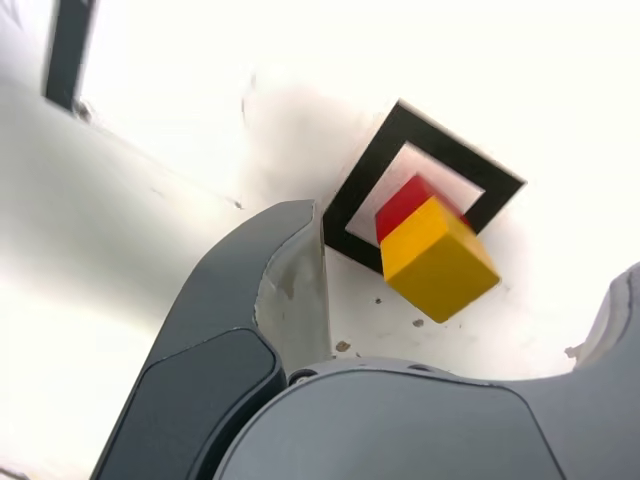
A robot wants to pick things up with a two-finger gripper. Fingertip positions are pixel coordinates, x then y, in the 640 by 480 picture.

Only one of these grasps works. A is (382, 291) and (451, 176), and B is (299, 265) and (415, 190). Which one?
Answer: A

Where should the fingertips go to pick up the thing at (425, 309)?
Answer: [[355, 235], [508, 262]]

